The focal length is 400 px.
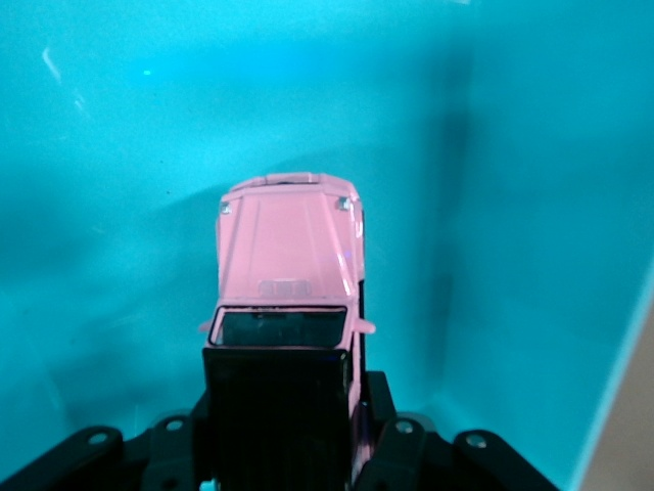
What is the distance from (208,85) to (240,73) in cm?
1.3

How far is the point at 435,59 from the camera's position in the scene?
17.7 cm

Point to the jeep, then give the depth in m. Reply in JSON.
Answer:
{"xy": [291, 251], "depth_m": 0.126}

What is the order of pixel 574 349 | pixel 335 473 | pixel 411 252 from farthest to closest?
pixel 411 252
pixel 574 349
pixel 335 473

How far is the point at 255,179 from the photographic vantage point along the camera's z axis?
0.136m

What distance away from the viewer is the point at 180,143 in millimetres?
157

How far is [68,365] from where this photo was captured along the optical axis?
0.178 meters

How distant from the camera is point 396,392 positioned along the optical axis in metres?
0.261

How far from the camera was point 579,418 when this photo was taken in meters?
0.161

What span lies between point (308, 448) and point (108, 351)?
11.8 cm

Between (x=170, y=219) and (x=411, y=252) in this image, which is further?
(x=411, y=252)

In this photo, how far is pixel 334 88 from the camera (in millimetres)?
168

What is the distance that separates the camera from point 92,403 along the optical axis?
0.190m

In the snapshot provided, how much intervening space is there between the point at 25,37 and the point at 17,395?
14.8cm

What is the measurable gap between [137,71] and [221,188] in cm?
5.3

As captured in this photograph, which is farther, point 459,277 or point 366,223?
point 459,277

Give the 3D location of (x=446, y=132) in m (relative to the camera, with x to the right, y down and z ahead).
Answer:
(0.057, -0.056, 0.194)

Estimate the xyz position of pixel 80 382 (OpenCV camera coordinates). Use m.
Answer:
(-0.117, 0.063, 0.183)
